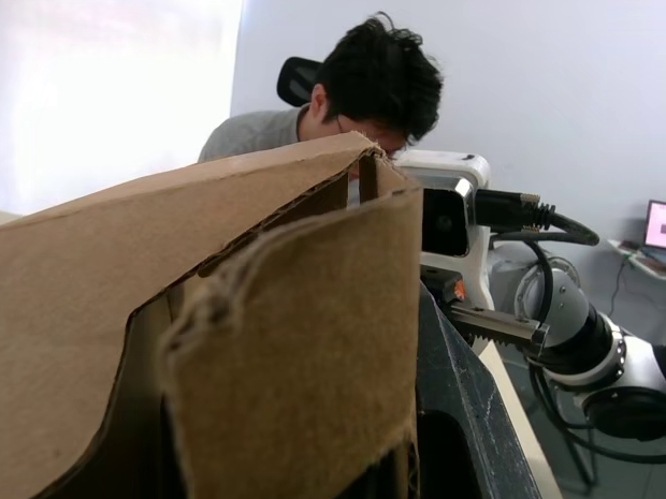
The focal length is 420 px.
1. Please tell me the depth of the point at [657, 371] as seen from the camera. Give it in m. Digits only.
0.327
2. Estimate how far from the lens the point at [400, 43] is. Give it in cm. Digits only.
74.4
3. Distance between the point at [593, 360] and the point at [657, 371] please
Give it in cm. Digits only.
5.9
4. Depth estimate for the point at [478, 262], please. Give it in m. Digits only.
0.207
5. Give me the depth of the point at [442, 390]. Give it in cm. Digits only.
6.2
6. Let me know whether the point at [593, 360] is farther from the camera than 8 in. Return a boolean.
True
